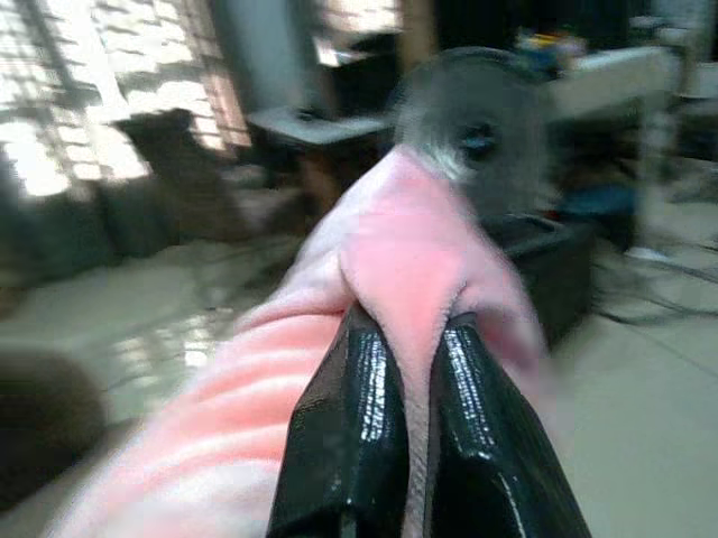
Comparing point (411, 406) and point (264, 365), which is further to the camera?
point (264, 365)

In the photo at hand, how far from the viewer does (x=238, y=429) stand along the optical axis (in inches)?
3.90

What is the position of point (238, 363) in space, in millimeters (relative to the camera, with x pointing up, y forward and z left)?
(-25, 118, 32)

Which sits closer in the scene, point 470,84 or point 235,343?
point 235,343

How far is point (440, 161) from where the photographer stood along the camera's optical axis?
1092 millimetres

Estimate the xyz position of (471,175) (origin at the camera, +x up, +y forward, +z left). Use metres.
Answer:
(0.221, 1.095, -0.258)

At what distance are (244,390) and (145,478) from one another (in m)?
0.026

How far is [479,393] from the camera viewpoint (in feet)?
0.205

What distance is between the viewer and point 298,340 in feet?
0.385

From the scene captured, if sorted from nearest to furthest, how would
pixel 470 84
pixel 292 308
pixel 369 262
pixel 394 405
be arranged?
pixel 394 405
pixel 369 262
pixel 292 308
pixel 470 84

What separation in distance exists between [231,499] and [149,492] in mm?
20

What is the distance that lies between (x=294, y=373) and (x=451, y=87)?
3.538ft

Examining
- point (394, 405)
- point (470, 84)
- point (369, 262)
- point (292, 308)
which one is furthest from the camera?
point (470, 84)

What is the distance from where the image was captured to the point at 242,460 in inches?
3.58

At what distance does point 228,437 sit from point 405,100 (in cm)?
107.9

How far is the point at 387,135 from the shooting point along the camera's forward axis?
1102 mm

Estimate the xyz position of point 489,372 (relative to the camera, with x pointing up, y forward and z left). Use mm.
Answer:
(-15, 65, -18)

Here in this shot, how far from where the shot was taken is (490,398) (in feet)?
0.204

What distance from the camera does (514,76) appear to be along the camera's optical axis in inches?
42.20

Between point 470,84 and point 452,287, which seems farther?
point 470,84

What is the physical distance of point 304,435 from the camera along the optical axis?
0.198 feet
